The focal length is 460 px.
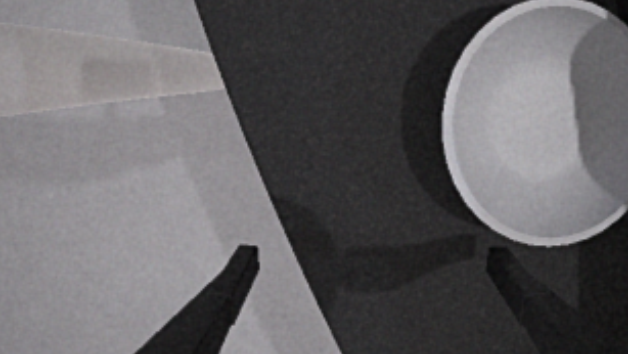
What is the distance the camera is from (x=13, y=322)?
1.340 meters

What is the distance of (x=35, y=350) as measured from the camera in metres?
1.355

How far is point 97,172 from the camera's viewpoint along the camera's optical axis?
1.183 m

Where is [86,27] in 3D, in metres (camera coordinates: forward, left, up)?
(1.101, 0.627, 0.388)

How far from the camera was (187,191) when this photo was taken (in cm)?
116.8

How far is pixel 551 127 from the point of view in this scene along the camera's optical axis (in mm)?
150

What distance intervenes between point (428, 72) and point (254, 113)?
63mm

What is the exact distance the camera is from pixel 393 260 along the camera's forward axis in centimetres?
16.9

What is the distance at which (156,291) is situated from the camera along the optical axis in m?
1.242

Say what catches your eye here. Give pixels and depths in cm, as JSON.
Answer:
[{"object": "bowl", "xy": [553, 121], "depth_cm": 14.9}]

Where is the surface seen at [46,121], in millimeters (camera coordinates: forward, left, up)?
(1168, 777, 142)

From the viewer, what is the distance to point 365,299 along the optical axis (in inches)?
6.85
